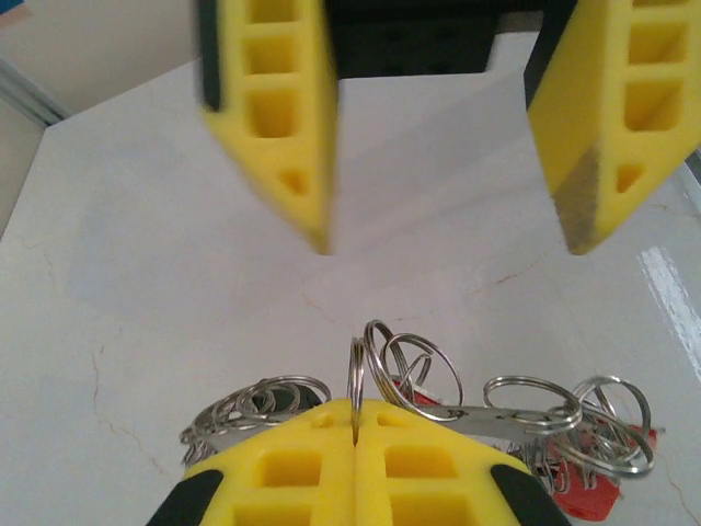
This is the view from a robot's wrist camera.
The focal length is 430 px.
(1) Tell me how far into the scene pixel x=218, y=113 sits, measured from the camera. Report lengths in inches. Digits only.
Solution: 3.6
(2) the depth at pixel x=575, y=116 in inches? Digits only.
Solution: 3.8
(3) How much distance lies between pixel x=96, y=293 and pixel x=575, y=116, point to point in inches? Digits only.
Solution: 18.3
(4) Say the depth of pixel x=27, y=121. Report lengths in inches. Digits only.
Solution: 26.5
(5) How far back from the lens is pixel x=104, y=278 in inches? Digits only.
Solution: 17.4
(6) which one closer to camera, pixel x=654, y=89 or pixel x=96, y=293?
Solution: pixel x=654, y=89
